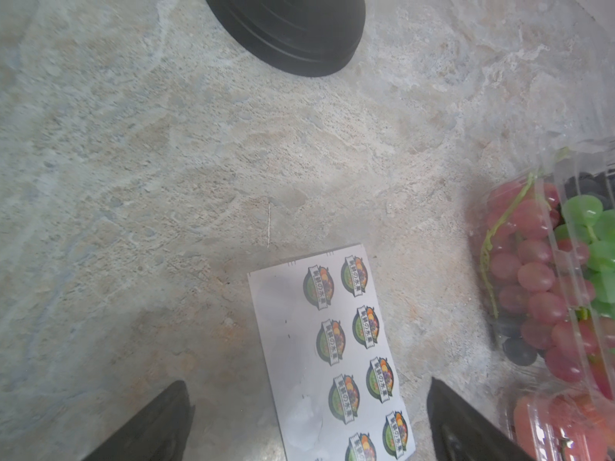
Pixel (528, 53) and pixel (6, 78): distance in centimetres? 45.6cm
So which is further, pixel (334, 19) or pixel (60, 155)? pixel (334, 19)
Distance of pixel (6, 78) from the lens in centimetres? The depth is 11.3cm.
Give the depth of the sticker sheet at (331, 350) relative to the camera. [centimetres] Roughly 13.7cm.
